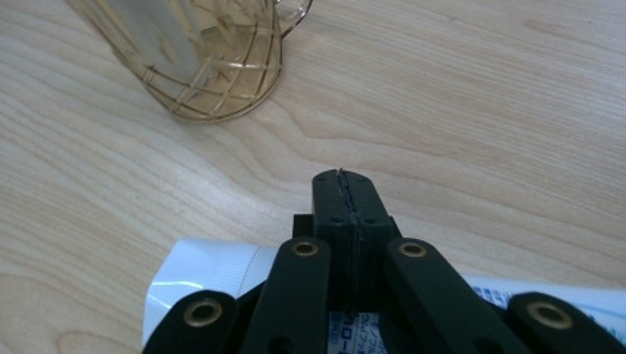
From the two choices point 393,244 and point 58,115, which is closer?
point 393,244

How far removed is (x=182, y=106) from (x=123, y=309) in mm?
88

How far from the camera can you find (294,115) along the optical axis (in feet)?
0.506

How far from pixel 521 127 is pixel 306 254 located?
122mm

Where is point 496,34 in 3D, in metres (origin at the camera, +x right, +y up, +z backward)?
(0.094, 0.072, -0.162)

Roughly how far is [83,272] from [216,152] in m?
0.074

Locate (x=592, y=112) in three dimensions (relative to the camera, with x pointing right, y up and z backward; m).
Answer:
(0.121, 0.028, -0.138)

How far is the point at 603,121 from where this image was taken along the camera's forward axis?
5.34 inches

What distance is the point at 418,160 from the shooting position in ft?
0.450

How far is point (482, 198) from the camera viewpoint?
12.7cm

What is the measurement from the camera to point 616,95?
0.461 ft

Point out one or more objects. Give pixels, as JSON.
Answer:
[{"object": "tube", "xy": [207, 272]}]

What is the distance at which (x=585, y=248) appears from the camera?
0.378ft

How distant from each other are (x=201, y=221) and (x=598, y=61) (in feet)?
0.640

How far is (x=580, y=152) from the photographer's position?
13.1cm

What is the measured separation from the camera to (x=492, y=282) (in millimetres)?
88

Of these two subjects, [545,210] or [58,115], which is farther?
[58,115]

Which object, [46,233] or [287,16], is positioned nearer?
[46,233]
